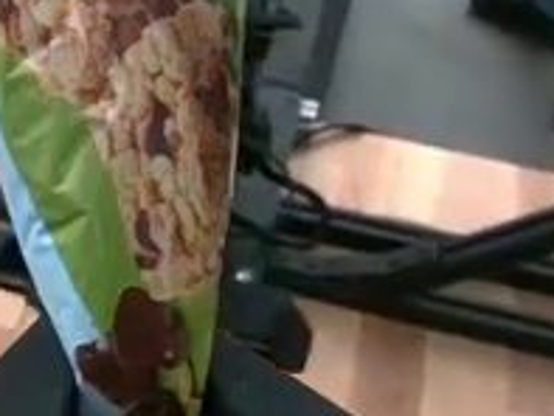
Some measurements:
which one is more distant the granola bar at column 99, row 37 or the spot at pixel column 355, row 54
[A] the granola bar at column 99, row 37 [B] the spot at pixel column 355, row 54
B
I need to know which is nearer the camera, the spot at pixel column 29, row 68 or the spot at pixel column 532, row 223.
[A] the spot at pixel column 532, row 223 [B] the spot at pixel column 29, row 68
B
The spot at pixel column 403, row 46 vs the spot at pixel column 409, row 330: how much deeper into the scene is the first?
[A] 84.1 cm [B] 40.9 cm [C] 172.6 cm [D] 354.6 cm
C
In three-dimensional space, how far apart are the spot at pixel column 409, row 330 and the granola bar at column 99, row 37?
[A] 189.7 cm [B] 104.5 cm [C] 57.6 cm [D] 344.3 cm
C
